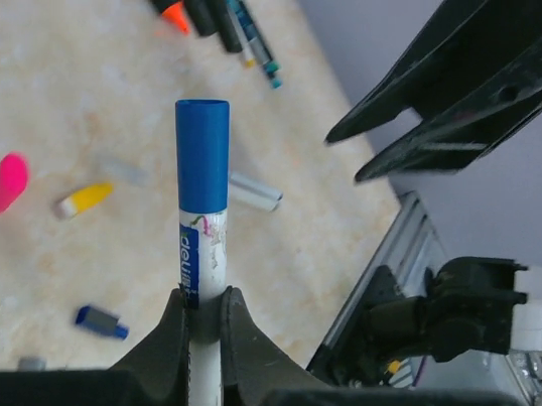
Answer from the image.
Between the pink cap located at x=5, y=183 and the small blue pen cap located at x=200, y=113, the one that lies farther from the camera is the pink cap.
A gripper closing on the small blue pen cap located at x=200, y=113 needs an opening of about 1.5 cm.
